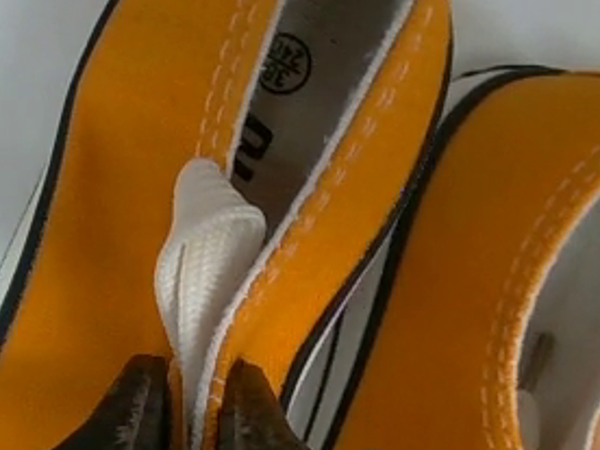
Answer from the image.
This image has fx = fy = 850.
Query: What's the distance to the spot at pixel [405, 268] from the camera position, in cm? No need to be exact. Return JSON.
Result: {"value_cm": 18}
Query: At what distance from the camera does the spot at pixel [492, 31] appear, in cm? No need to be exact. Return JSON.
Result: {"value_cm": 22}
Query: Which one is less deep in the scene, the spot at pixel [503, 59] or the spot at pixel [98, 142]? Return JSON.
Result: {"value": "spot at pixel [98, 142]"}
